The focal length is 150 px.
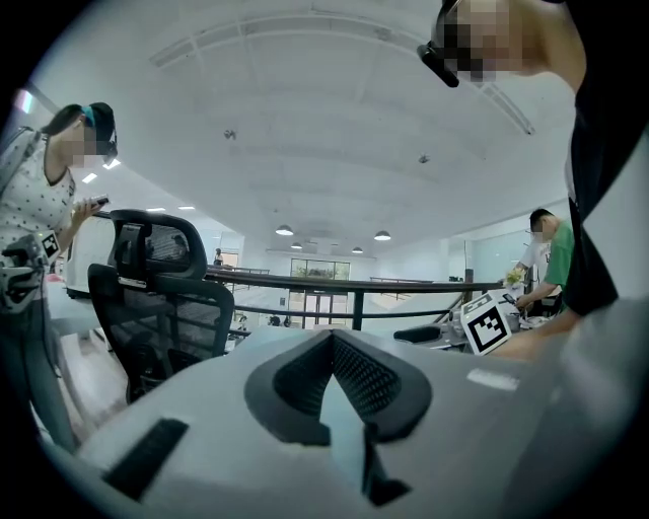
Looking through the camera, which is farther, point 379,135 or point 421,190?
point 421,190

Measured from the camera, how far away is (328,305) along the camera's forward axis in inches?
329.67

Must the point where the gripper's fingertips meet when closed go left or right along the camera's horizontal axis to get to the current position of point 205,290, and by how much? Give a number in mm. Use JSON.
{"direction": "left", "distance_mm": 316}

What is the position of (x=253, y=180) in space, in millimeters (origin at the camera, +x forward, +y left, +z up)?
(3923, 2165, 2228)

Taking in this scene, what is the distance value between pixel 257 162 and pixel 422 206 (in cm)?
484.8

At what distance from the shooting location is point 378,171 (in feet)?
11.144

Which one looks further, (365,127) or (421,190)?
(421,190)

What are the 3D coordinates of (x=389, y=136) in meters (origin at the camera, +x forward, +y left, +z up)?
(2.332, -1.174, 2.294)

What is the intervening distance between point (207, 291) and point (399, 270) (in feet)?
19.299

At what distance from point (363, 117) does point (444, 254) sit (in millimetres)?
4029

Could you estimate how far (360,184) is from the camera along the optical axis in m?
4.001

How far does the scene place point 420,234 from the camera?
4.410 metres

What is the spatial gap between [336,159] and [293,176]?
51.69 inches

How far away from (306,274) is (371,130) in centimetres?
555.4

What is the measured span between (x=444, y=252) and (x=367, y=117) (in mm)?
3963

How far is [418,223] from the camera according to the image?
14.648ft

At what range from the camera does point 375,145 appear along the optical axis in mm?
2624

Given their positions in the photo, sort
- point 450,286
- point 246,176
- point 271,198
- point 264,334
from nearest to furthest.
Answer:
1. point 264,334
2. point 450,286
3. point 246,176
4. point 271,198

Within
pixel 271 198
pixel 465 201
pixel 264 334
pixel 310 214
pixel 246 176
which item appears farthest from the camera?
pixel 310 214

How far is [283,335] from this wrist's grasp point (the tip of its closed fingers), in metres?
0.693

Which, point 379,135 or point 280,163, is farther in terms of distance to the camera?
point 280,163

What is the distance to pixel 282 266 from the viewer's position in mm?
6546

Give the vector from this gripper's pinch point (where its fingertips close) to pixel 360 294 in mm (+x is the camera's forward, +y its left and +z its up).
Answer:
(892, -213, -196)

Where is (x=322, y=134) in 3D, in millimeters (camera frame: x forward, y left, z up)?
(2477, 90, 2371)

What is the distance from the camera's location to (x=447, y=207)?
3335 millimetres

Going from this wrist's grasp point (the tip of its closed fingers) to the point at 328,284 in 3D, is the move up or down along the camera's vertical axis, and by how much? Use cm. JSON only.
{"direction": "down", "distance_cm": 11.7}

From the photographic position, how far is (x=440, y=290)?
105.2cm
